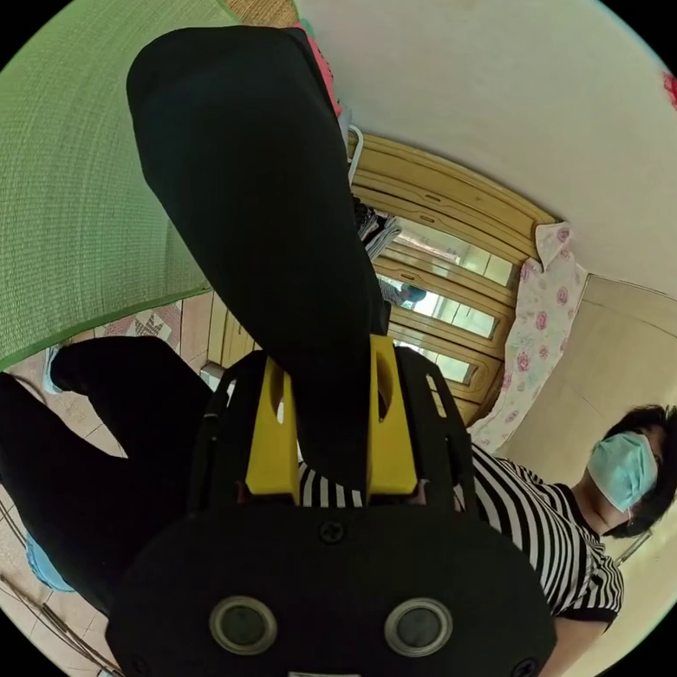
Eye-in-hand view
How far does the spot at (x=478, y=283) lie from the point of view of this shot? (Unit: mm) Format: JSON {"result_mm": 1480}
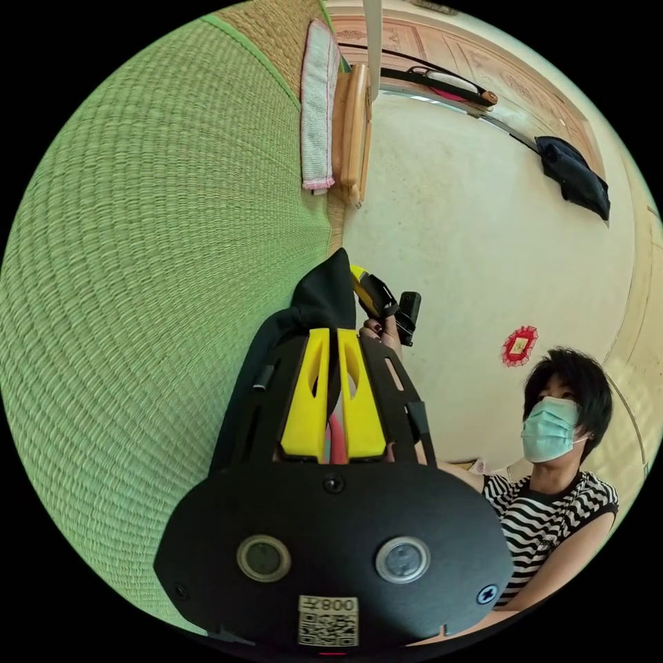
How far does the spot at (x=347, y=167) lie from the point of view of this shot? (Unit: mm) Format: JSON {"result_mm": 314}
